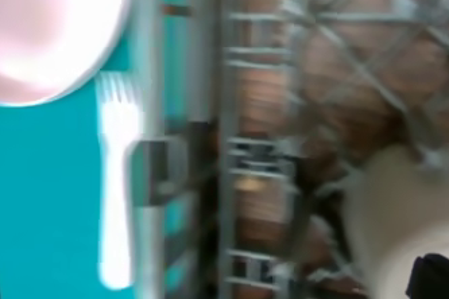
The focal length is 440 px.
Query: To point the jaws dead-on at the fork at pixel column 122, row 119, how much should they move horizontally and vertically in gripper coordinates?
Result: 5.6 cm to the left, then 5.3 cm down
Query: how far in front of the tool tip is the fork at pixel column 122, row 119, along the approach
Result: approx. 19.3 cm
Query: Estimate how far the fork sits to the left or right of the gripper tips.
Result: 5.6 cm to the left
